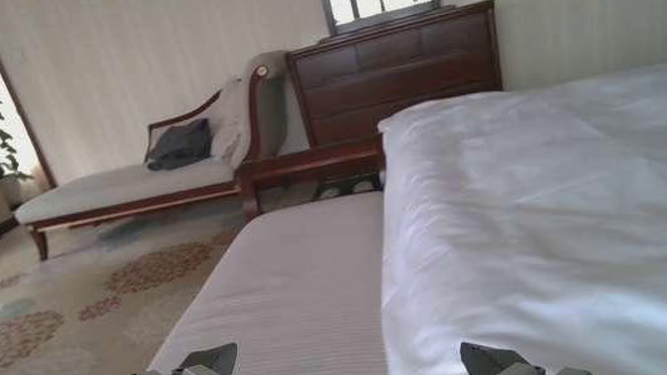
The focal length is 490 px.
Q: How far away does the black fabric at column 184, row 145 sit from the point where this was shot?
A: 298.7 cm
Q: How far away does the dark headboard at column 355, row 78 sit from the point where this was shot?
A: 280.5 cm
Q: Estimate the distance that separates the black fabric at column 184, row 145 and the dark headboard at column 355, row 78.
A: 110.0 cm
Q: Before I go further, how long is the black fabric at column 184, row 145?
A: 40.8 cm
